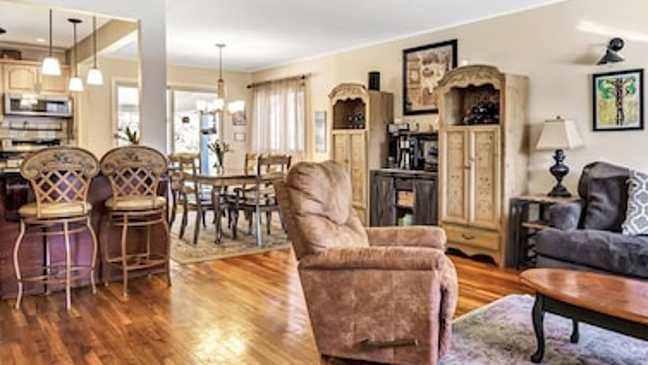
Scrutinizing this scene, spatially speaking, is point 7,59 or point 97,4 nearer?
point 97,4

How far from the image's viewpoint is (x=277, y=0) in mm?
4597

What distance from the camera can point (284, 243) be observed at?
561cm

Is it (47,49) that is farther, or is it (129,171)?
(47,49)

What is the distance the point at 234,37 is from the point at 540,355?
5.07 meters

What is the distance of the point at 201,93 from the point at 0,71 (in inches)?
119

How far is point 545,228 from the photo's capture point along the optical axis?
3.87m

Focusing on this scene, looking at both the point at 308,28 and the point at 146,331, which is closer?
the point at 146,331

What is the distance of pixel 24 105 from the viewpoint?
6.82 metres

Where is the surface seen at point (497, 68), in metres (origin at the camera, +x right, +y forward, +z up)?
(1.77, 4.90, 1.16)

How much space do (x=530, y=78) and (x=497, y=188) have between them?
3.85 ft

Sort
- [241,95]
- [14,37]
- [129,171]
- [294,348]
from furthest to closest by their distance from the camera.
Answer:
[241,95], [14,37], [129,171], [294,348]

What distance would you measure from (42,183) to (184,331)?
157 centimetres

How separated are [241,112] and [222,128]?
46cm

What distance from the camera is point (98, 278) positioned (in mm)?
4263

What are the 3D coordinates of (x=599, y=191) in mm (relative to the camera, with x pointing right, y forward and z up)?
(2202, 3846, -75)

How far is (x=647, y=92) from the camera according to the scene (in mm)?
3934

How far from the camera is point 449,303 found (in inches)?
98.5

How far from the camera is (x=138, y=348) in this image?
9.53ft

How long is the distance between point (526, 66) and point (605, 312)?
10.5ft

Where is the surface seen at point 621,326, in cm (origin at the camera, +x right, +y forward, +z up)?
(137, 222, -66)

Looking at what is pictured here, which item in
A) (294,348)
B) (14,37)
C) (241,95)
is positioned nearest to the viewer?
(294,348)

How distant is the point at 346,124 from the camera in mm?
6704
